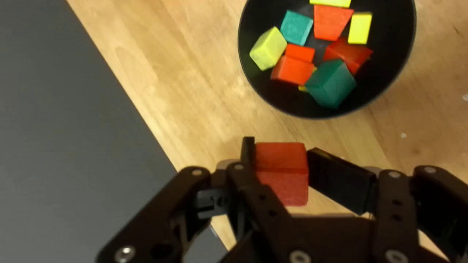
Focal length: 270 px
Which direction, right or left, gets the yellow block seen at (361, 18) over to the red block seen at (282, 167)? left
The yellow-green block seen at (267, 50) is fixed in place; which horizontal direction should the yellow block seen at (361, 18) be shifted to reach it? left
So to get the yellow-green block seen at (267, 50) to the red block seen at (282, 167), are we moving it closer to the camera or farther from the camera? closer
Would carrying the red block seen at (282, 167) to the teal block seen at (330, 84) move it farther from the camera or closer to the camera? farther
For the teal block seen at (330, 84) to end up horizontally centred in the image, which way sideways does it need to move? left
